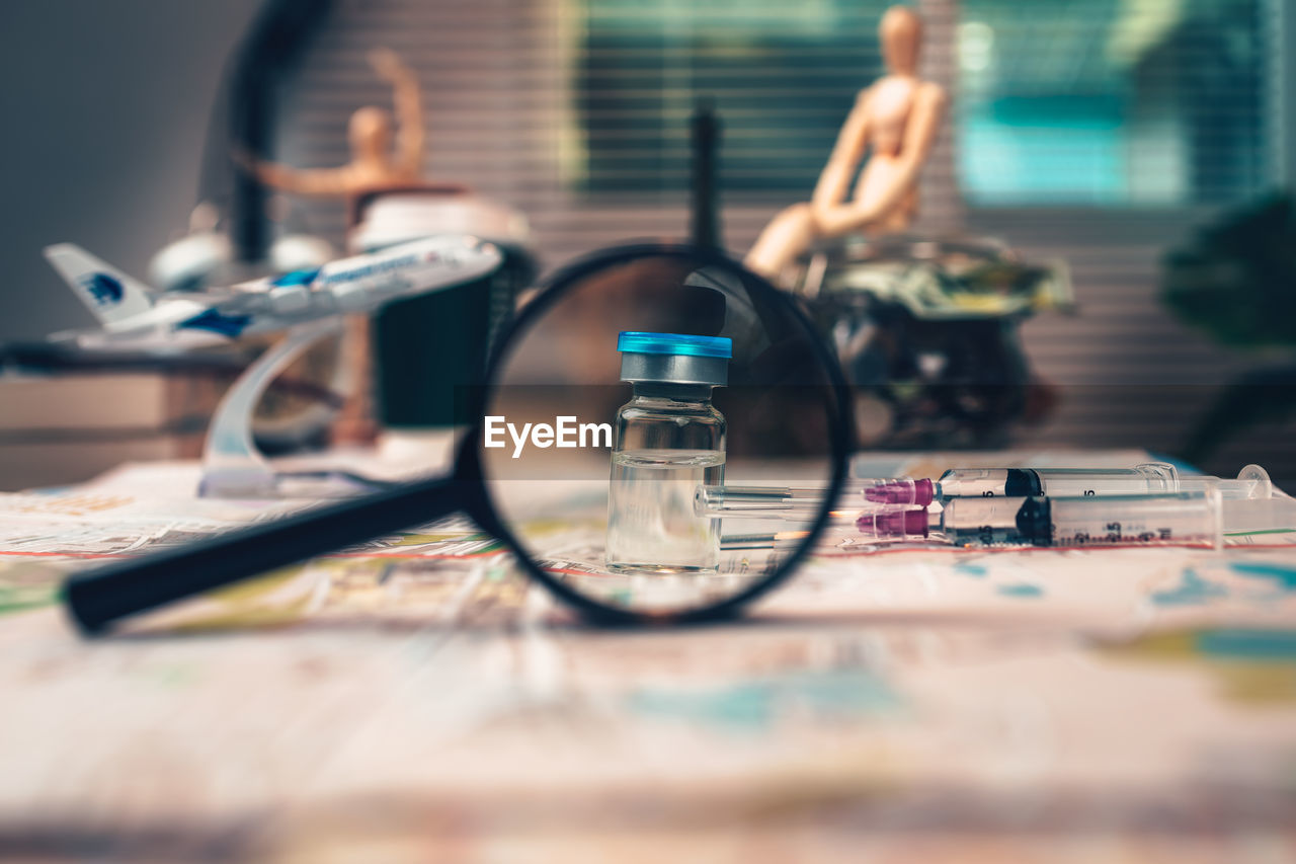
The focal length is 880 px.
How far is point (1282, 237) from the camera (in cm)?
59.0
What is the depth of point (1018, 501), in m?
0.200
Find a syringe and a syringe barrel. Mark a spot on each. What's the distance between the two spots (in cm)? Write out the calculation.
Syringe: pixel (977, 489), depth ≈ 20.2 cm
Syringe barrel: pixel (1086, 521), depth ≈ 20.0 cm
Difference in the image plane ≈ 2.5 cm
Depth difference = 20.2 − 20.0 = 0.2 cm
Distance = √(difference in the image plane² + depth difference²) = √(2.5² + 0.2²) = 2.5 cm
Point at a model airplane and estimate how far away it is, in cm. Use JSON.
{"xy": [259, 297], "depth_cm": 23.8}
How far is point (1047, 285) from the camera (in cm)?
36.0
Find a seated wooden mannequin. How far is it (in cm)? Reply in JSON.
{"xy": [888, 165], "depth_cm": 43.4}
